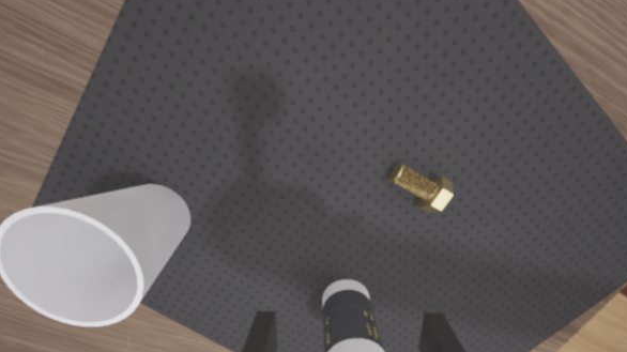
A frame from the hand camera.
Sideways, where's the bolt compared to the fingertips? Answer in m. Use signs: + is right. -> 0.063
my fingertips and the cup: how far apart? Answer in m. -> 0.186
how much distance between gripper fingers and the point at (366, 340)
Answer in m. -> 0.077
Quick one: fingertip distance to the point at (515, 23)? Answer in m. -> 0.222
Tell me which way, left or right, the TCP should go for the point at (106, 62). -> left
